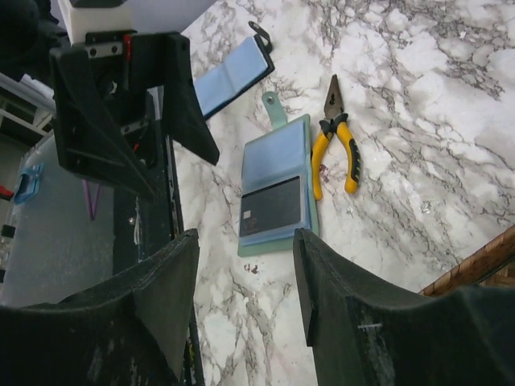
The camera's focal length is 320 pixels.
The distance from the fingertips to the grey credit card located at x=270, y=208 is 20.0 cm.
